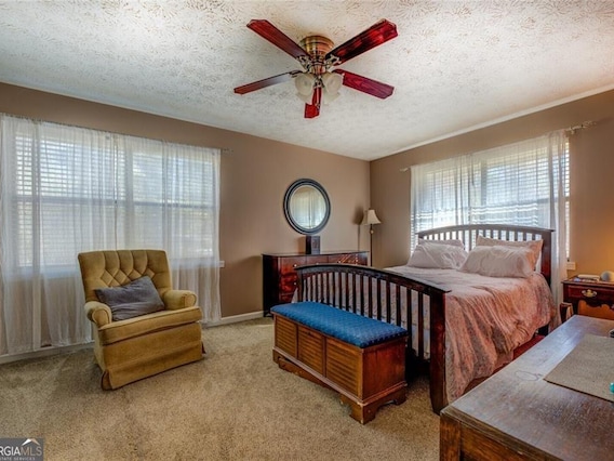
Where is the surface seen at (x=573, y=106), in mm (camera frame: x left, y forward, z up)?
(-2880, 3109, 1335)

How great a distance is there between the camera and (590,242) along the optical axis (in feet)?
9.84

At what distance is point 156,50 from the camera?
94.6 inches

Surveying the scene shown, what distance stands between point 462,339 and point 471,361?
18cm

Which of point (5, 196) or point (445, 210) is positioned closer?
point (5, 196)

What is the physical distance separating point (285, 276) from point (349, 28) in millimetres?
2988

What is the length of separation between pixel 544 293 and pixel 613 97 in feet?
6.76

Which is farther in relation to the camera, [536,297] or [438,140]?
[438,140]

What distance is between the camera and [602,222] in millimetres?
2916

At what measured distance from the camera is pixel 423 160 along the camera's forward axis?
4.69m

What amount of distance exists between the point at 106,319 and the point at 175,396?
845mm

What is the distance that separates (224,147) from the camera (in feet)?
13.7

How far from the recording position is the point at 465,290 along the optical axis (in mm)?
2310

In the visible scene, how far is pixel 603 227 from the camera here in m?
2.91

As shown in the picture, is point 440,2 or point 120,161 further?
point 120,161

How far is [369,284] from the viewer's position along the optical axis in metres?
2.45

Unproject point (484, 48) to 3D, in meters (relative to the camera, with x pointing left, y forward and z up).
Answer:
(-1.37, 2.25, 1.40)

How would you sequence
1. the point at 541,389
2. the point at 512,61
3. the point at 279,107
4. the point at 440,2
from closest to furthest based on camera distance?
the point at 541,389, the point at 440,2, the point at 512,61, the point at 279,107

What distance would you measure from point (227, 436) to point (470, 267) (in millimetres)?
2881

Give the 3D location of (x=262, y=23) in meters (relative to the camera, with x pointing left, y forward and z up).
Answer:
(0.24, 1.64, 1.12)

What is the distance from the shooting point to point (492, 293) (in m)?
2.36

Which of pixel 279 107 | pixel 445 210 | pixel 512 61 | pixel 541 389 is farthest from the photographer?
pixel 445 210

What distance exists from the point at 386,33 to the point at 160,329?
2.81 meters
